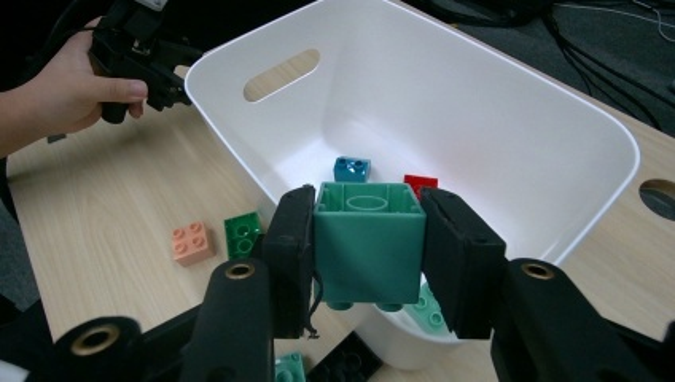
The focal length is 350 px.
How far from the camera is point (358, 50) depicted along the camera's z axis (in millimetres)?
333

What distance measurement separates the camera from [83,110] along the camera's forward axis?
33.6 centimetres

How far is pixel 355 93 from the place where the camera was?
0.372 metres

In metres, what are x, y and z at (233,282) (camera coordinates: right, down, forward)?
(-0.020, 0.018, 0.066)

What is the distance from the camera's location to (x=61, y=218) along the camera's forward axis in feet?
1.193

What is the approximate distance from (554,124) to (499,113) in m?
0.041

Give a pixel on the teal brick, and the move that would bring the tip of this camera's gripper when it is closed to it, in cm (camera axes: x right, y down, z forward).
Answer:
[366,239], offset (-0.1, 0.7, -1.7)

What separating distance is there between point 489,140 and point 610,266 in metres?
0.157

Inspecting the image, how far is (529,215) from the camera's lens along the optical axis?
275 millimetres

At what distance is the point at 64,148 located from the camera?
42.2 centimetres

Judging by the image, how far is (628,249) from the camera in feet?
1.005

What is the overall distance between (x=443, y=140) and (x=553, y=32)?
1591 mm

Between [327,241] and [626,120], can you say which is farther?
[626,120]

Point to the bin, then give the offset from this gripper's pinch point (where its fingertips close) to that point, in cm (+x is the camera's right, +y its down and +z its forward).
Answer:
(479,104), offset (10.3, -7.4, 15.8)

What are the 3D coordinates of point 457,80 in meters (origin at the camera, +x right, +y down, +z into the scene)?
(0.096, -0.088, 0.276)

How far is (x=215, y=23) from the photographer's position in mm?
585

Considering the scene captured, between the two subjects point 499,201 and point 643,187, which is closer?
point 499,201

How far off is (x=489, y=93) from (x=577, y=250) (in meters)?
0.170

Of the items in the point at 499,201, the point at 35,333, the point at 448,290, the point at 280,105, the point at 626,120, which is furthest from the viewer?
the point at 626,120

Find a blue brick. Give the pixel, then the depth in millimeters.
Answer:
(351, 169), 336 millimeters

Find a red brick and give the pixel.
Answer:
[417,187]
